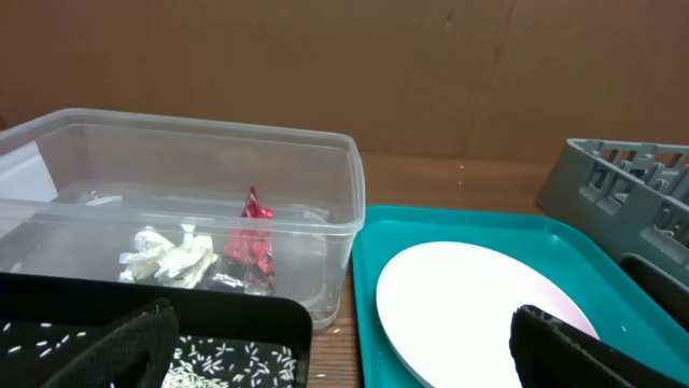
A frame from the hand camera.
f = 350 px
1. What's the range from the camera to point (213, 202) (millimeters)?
421 mm
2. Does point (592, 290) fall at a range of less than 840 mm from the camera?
yes
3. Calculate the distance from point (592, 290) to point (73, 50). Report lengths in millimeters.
758 mm
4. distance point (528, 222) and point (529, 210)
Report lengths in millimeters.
63 mm
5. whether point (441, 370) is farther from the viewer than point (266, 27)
no
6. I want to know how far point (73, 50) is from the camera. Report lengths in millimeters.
519 mm
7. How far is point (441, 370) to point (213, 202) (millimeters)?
307 mm
